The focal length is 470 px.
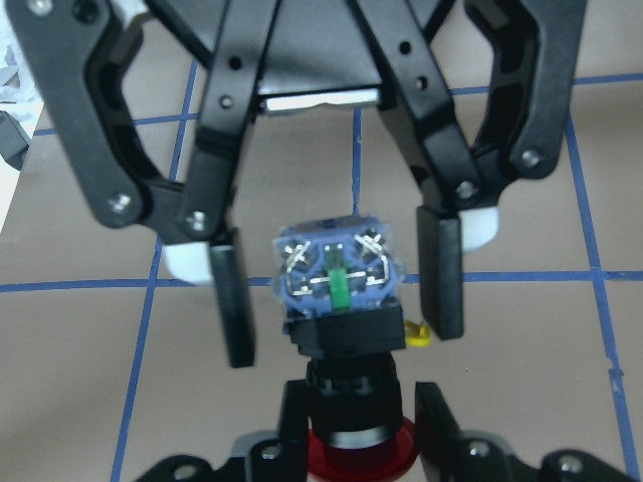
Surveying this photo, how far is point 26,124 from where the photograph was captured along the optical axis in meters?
0.736

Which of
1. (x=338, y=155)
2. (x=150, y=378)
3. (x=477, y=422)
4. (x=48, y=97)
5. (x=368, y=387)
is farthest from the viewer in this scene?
(x=338, y=155)

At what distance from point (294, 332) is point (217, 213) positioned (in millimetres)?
41

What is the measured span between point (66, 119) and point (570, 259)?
0.475 m

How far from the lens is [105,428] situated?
1.613ft

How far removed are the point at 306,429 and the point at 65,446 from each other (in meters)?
0.483

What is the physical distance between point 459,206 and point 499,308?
0.371 m

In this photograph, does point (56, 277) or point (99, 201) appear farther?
point (56, 277)

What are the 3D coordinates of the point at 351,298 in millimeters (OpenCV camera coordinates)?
(7, 16, 129)

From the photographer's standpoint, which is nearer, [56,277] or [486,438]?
[486,438]

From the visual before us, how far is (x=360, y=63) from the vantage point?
0.117 meters

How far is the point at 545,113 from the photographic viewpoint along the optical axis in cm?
12.1

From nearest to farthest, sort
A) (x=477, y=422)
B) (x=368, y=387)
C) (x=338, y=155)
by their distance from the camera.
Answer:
(x=368, y=387), (x=477, y=422), (x=338, y=155)

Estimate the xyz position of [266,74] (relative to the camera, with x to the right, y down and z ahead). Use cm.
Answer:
(-1.4, -4.2, 11.6)

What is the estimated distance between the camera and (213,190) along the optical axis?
12.1 centimetres

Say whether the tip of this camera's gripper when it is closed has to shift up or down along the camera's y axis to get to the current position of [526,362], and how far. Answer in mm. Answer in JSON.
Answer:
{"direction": "down", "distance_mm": 55}

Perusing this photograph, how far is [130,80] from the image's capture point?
0.686 meters

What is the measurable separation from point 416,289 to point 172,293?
27.6 cm

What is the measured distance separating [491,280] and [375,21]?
1.339ft

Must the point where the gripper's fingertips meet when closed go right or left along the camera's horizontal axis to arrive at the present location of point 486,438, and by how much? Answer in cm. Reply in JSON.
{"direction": "right", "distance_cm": 2.8}

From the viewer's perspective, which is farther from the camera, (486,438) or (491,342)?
(491,342)

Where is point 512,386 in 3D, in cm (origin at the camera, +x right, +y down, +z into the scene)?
(17.6, 13.4, 43.4)

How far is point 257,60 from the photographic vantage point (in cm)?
11.3

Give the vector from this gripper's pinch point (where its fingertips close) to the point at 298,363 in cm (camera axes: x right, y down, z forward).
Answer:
(-3.8, 6.6, 31.8)

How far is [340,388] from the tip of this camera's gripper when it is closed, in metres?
0.032

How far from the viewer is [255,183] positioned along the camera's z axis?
57.5 cm

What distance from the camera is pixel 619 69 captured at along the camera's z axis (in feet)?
1.781
